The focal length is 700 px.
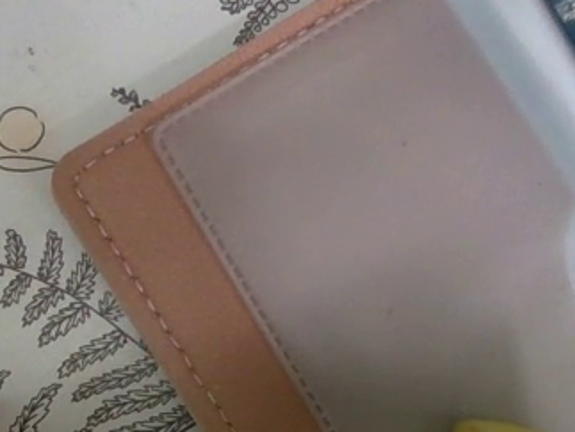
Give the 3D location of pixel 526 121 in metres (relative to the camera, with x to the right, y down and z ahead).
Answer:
(0.034, -0.014, 0.104)

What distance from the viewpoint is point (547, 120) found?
104mm

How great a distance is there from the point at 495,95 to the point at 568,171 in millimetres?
15

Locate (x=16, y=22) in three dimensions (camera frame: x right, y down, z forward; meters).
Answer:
(-0.041, -0.030, 0.101)

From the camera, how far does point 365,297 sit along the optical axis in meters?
0.10

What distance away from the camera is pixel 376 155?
10.3 cm

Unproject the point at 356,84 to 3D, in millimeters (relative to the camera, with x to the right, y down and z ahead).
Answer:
(10, -19, 103)

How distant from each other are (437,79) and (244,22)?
1.15 inches

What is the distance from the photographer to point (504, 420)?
102mm

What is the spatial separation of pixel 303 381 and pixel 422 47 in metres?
0.05

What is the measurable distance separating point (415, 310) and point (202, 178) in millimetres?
36

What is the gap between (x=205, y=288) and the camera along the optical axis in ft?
0.33

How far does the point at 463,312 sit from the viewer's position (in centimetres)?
10.2

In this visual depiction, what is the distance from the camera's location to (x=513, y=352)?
0.10m

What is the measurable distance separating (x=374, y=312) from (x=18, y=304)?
2.06 inches

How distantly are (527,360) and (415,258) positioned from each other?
0.069 feet

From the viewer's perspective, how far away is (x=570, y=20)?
0.327 ft

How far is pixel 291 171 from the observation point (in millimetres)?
102
